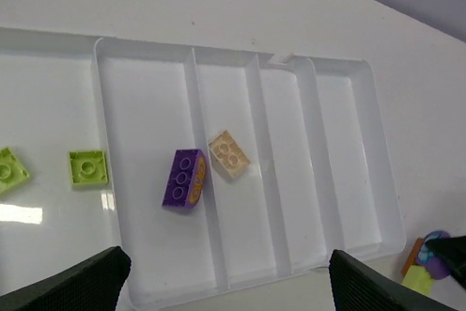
What displacement of the tan lego seen at (224, 147), in camera-frame left/right, up/down and forward/back, would make it coincide with the lime green lego seen at (0, 170)?
left by 18.9 centimetres / down by 3.6 centimetres / back by 9.4 centimetres

what's the camera-frame offset from the tan lego seen at (224, 147) to the purple lego seen at (188, 170) (left/right, up/down, forward/back)?
left by 3.6 centimetres / down by 2.9 centimetres / back by 2.9 centimetres

